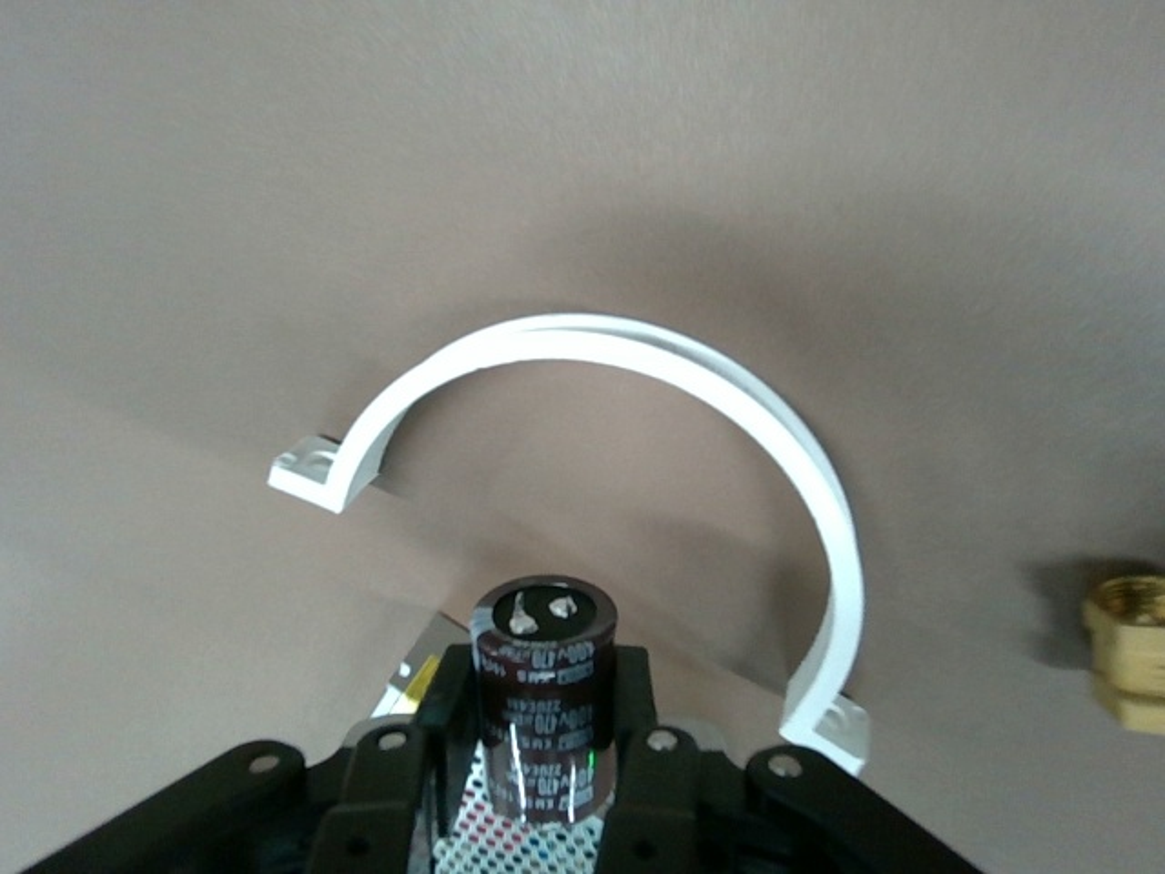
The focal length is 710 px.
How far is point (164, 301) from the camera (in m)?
0.226
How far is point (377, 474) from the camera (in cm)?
23.4
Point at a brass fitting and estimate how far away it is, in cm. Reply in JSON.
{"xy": [1129, 645], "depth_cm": 17.6}
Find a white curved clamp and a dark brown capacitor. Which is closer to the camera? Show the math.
White curved clamp: at (619, 355), depth ≈ 17.5 cm
Dark brown capacitor: at (548, 638), depth ≈ 14.6 cm
Comparison: 14.6 < 17.5
Answer: dark brown capacitor
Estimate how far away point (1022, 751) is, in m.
0.219
